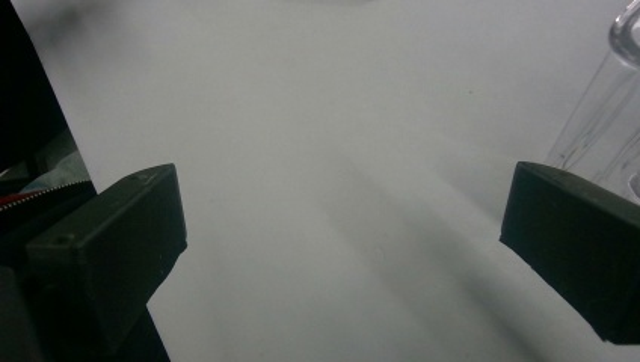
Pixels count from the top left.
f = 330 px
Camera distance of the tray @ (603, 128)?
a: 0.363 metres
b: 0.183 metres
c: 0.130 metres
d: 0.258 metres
c
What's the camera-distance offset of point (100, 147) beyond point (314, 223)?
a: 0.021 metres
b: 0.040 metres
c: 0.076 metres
c
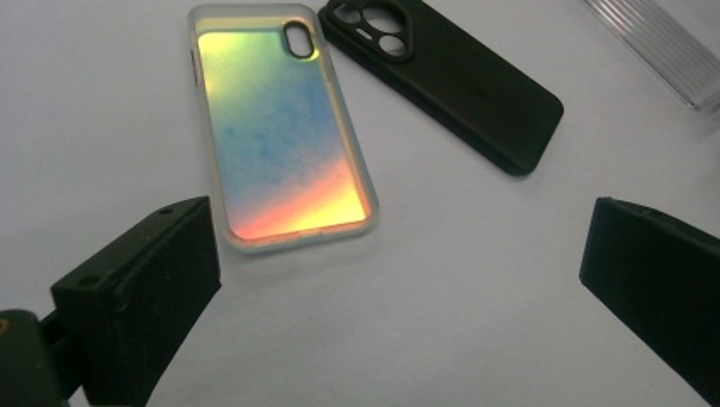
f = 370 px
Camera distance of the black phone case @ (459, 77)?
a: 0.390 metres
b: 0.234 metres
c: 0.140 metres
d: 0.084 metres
b
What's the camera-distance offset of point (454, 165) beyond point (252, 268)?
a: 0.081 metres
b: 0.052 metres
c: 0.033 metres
b
